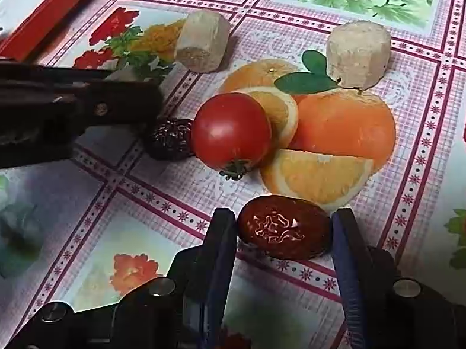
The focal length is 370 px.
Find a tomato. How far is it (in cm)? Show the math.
Position in the image: (230, 134)
Endpoints: (203, 104), (259, 161)
Span in pixels = √((259 - 203)² + (161 - 104)²) = 80 px
Actual span ≈ 3.1 cm
Distance = focal length × actual span / span in pixels = 370 × 3.1 / 80 = 14.3 cm
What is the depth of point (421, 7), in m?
0.196
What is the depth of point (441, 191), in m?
0.133
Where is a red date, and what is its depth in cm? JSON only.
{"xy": [289, 228], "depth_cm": 11.6}
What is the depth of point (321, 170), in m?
0.147
